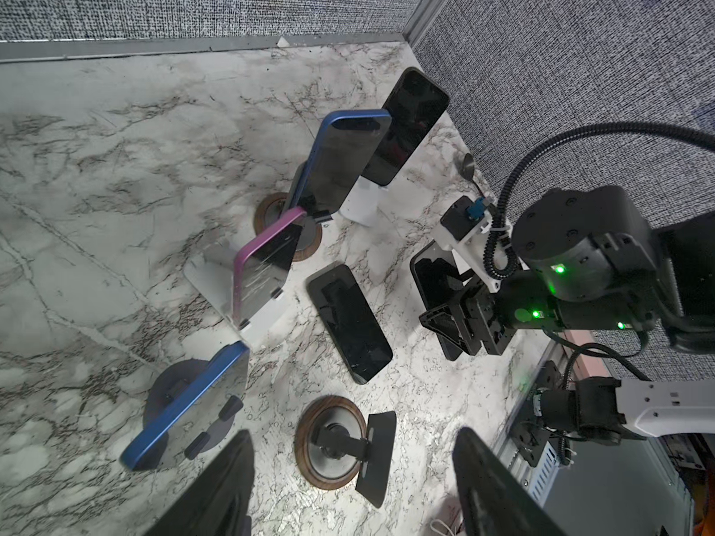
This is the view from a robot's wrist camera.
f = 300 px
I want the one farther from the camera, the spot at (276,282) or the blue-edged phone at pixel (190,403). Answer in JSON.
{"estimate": "spot at (276,282)"}
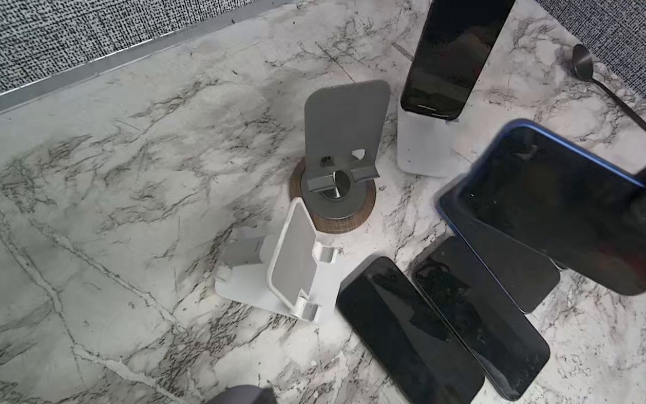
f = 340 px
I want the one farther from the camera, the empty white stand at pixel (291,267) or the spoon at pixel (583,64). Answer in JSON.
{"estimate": "spoon"}
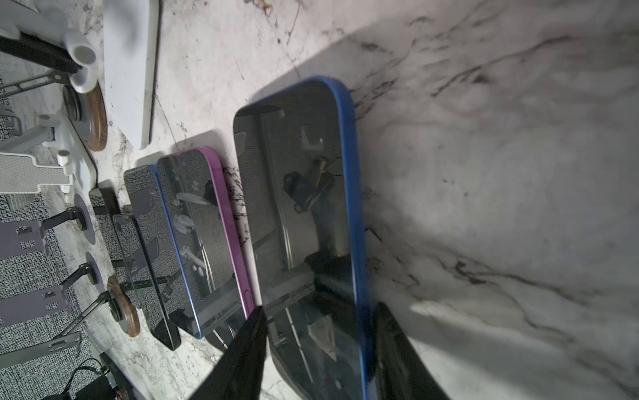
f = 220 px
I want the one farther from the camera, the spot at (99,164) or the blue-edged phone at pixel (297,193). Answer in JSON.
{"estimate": "spot at (99,164)"}
